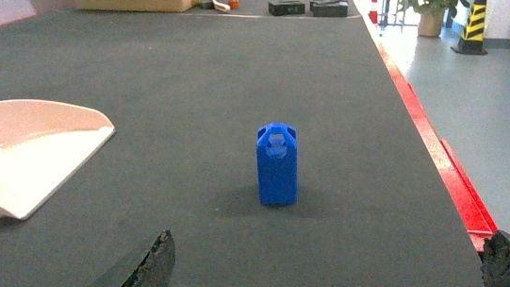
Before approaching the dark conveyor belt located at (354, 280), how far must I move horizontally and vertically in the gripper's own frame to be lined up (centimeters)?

Move the gripper 4.8cm to the right and 20.8cm down.

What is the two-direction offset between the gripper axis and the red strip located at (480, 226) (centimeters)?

To line the gripper up with the red strip located at (480, 226) in its own frame, it should move 20.1cm to the right and 21.1cm down.

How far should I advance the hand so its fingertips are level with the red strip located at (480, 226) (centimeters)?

About 25.8cm.

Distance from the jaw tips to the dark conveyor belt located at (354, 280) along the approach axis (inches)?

Around 6.8in to go.

